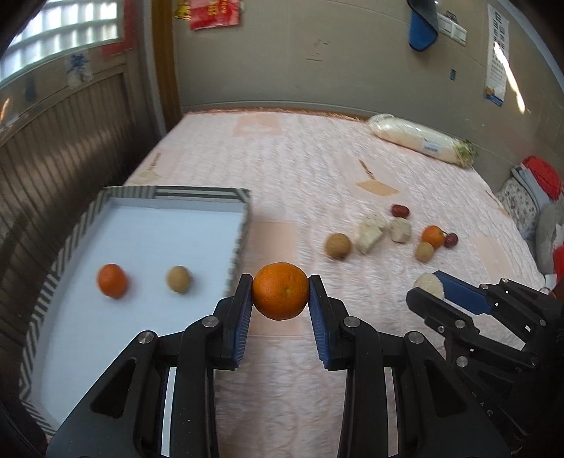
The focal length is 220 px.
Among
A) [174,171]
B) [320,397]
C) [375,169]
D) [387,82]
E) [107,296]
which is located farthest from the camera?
[387,82]

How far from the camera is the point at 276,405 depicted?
5.04 inches

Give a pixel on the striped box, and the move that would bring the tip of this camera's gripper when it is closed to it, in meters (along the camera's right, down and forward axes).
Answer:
(197,193), offset (-0.096, -0.079, 0.112)

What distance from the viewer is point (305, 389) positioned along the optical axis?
5.42 inches

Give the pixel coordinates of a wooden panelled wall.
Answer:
[60,148]

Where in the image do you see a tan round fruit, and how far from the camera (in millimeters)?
(179, 279), 176 millimeters

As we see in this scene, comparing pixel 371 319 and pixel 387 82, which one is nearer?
pixel 371 319

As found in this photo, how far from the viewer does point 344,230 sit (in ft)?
0.830

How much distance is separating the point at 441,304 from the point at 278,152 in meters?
0.344

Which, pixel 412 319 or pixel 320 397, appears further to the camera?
pixel 412 319

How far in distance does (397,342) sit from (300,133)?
1.458 ft

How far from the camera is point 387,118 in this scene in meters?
0.417

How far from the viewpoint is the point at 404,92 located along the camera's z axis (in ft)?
1.893

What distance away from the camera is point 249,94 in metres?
0.627

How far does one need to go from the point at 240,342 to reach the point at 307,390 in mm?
111

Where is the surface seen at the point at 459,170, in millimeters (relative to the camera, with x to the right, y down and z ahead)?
(478, -159, 411)

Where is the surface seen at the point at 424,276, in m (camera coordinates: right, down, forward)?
(0.110, 0.035, 0.135)

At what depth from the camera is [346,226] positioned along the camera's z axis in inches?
10.17

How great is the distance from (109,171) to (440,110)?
1.140 metres

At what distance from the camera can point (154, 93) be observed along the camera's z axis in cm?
49.3
